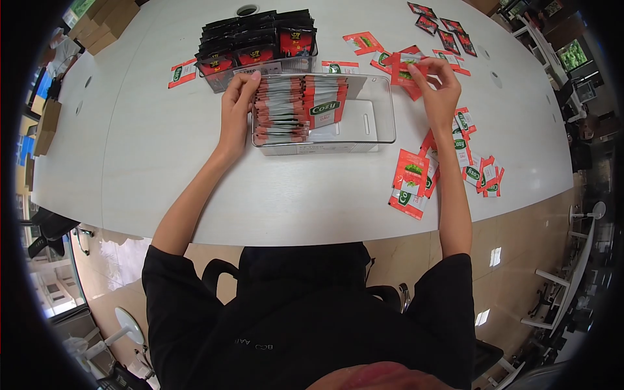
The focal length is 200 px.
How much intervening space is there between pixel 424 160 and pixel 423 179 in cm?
3.6

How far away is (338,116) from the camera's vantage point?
328 mm

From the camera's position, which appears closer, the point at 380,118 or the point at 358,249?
the point at 380,118

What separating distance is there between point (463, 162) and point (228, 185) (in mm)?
469

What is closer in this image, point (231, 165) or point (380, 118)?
point (231, 165)

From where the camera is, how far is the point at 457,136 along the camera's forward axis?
1.182ft

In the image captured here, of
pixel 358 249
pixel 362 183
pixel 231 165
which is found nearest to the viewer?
pixel 231 165

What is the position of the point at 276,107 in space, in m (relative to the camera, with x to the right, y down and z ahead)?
(-0.063, -0.101, 0.260)

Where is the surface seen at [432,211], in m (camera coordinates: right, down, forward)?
(0.216, 0.060, 0.344)

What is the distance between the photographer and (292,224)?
0.317 m

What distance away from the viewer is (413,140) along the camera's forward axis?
0.358 m

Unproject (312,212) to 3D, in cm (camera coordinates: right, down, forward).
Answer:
(-1.6, 5.1, 32.4)

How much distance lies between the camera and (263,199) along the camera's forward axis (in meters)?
0.315

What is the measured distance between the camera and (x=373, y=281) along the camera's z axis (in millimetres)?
1047

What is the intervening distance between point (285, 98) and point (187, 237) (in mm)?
275

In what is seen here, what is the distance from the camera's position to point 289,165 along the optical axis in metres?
0.328

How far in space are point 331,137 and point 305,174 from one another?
77 millimetres

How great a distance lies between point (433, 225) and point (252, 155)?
1.180 ft

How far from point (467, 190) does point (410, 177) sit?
0.177 metres

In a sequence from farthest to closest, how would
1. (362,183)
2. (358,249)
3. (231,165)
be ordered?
(358,249) → (362,183) → (231,165)

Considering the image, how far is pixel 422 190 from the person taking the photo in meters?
0.339

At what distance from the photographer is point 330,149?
304mm

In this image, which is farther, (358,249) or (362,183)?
(358,249)
